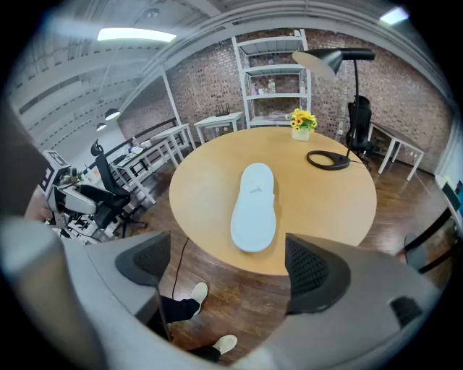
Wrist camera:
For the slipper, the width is 9.9 centimetres.
